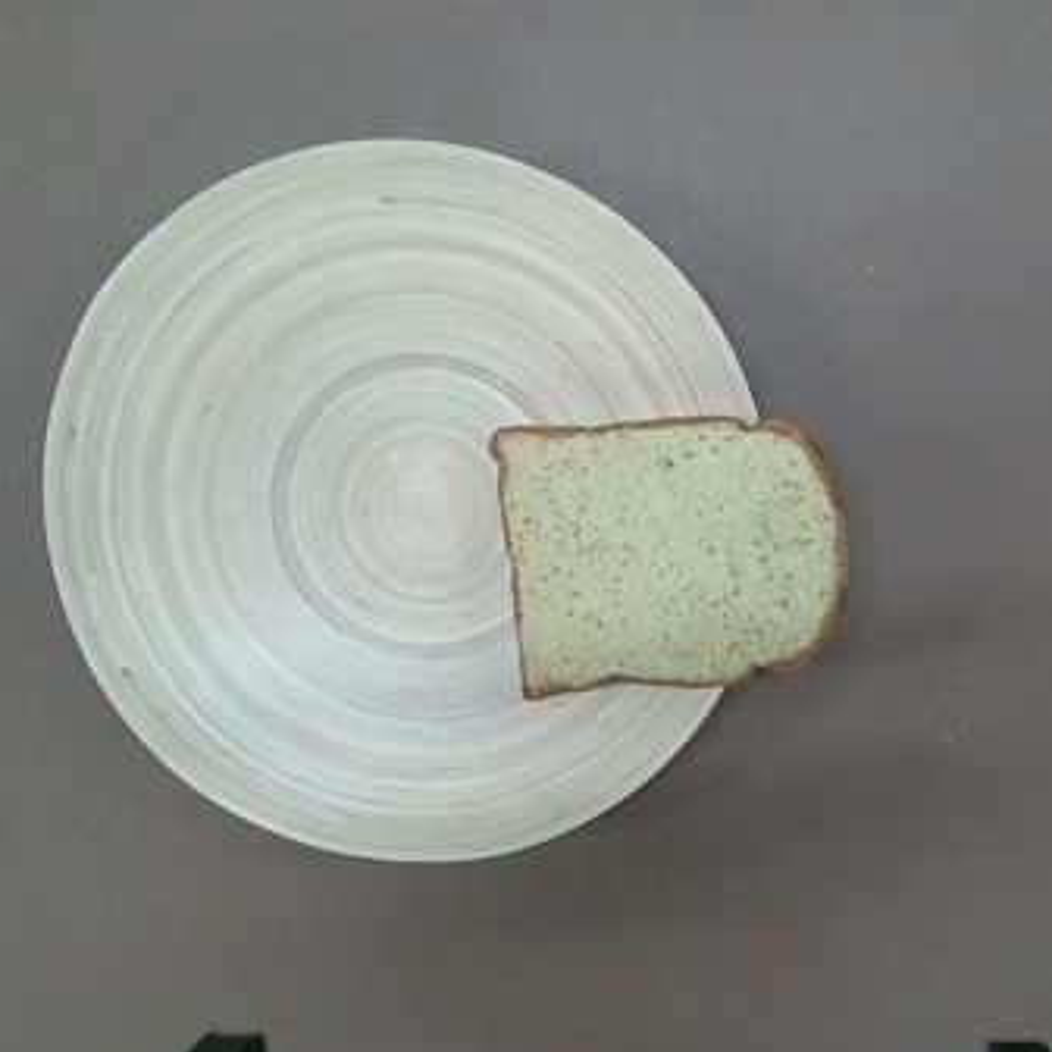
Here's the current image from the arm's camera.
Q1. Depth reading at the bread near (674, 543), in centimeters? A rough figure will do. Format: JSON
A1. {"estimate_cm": 49}

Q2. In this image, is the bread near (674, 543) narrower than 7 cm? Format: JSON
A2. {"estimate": false}

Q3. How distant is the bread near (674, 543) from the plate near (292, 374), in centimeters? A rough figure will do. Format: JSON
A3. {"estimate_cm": 18}

